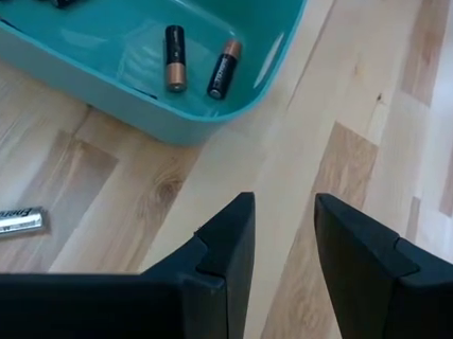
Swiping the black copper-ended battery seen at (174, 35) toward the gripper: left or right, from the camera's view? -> Right.
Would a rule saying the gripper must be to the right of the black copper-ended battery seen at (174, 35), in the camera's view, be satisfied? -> Yes.
